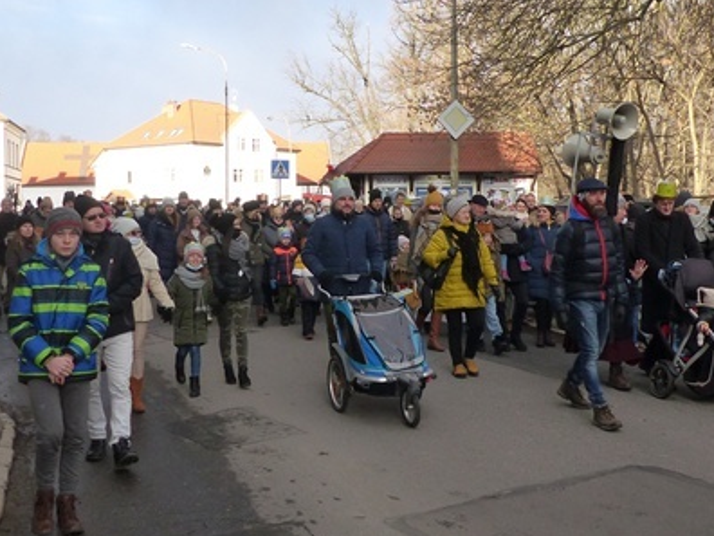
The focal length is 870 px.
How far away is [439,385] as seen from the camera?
29.6ft

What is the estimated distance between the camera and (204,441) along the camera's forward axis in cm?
708

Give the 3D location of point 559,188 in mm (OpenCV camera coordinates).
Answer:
(7552, -2965, 32252)

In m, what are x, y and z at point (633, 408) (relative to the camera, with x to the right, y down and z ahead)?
(2.50, 1.26, 7.92)

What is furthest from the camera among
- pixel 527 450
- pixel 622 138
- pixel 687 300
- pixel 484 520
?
pixel 622 138

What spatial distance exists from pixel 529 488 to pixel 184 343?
4216 mm

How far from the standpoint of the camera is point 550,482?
5834 mm

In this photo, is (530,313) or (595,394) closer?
(595,394)

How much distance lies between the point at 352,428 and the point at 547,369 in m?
3.35

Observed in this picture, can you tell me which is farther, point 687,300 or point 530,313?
point 530,313

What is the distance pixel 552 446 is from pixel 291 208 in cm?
1256

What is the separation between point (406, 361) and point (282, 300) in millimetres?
6634

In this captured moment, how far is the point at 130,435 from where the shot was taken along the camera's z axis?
6.93 metres

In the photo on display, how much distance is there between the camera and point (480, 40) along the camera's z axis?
14.6 m

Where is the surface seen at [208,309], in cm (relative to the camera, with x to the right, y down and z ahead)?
(-149, 41, 879)

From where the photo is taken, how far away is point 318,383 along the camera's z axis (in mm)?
9279

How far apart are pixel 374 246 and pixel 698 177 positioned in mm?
16755

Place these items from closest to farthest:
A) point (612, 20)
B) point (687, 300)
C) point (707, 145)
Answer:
point (687, 300) → point (612, 20) → point (707, 145)

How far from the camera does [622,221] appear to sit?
10.8 m

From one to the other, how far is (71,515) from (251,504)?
107 cm

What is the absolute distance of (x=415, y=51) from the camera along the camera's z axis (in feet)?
109

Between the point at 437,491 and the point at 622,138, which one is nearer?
the point at 437,491

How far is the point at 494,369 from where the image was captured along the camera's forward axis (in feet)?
32.6
